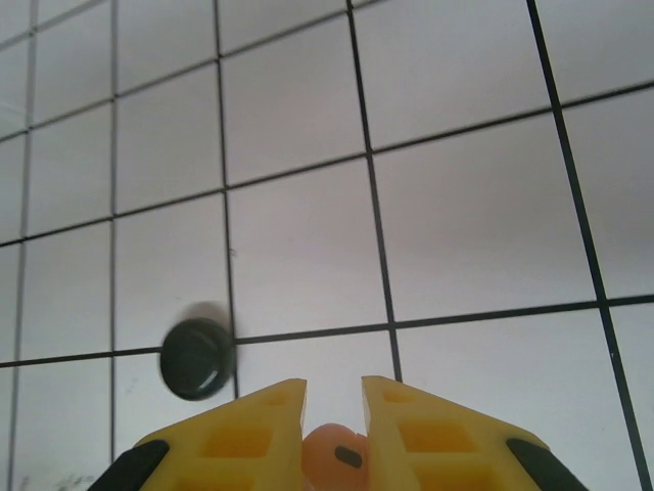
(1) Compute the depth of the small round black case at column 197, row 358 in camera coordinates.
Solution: 0.240 m
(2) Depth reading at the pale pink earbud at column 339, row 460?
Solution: 0.083 m
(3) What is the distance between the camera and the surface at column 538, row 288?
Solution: 0.196 m
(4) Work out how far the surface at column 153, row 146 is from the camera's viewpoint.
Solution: 0.299 m
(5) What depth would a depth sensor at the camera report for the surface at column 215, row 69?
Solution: 0.290 m
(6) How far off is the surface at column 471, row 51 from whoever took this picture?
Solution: 0.226 m
